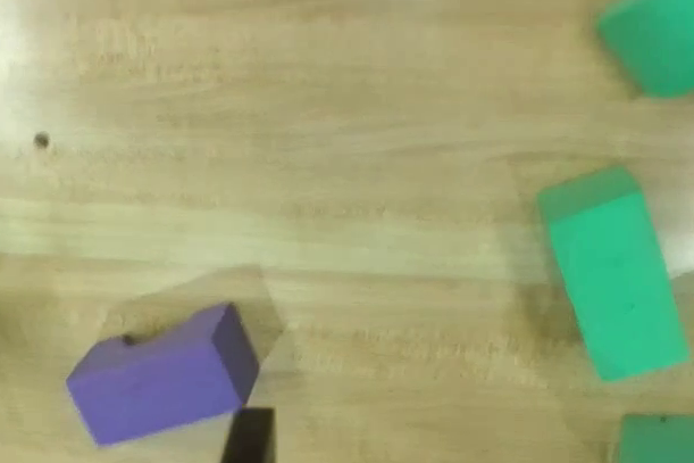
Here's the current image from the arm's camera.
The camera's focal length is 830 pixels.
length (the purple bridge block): 8 centimeters.
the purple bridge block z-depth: 37 centimeters.
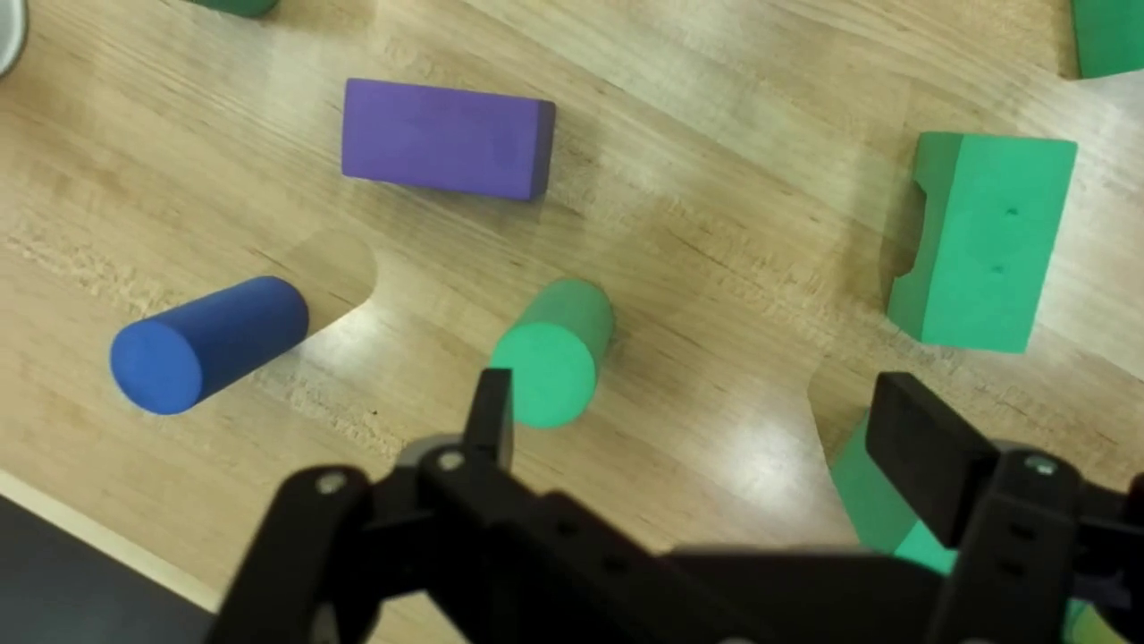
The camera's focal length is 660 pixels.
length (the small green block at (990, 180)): 7 centimeters.
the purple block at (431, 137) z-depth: 25 centimeters.
